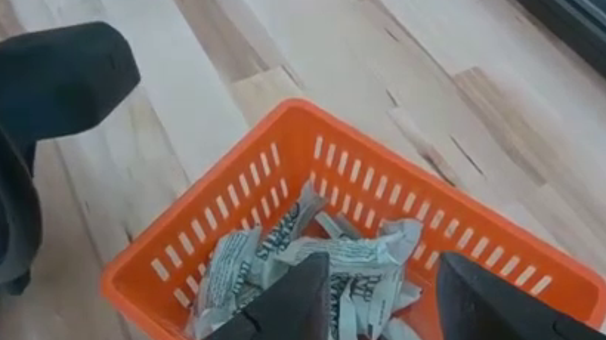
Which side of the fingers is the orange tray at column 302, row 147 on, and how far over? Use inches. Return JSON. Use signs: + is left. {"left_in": 1.1}
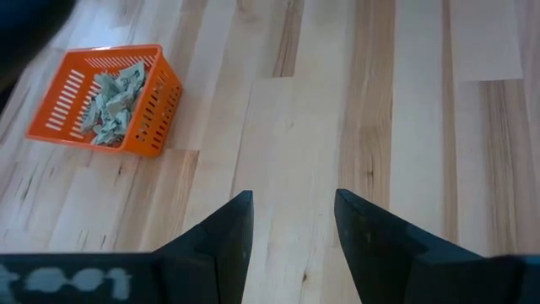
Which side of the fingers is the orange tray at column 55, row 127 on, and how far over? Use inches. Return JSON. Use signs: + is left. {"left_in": 10.3}
